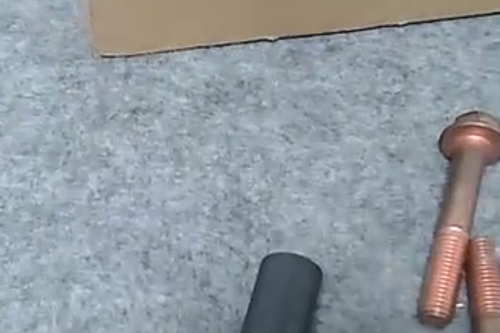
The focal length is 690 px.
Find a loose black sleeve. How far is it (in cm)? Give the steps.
Pixel: (280, 320)
Endpoints: (247, 311), (309, 329)
Size in pixels = sqrt((309 - 247)^2 + (329 - 311)^2) = 65 px
Real size: about 1.7 cm
Distance from the camera = focal length * real size / size in pixels = 690 * 1.7 / 65 = 18.0 cm
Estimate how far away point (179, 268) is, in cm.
20.8
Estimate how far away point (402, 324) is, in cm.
19.8
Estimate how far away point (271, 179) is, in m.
0.227
